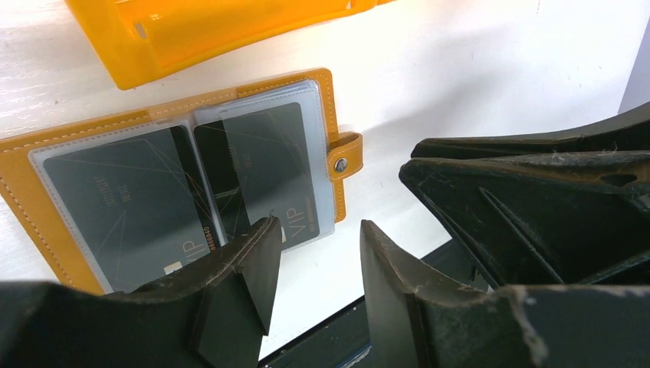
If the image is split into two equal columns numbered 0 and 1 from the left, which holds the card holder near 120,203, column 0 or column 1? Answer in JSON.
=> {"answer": "column 0"}
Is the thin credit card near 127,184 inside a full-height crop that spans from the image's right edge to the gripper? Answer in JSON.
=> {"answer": "no"}
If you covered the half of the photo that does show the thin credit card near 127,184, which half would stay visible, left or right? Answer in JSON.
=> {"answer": "right"}
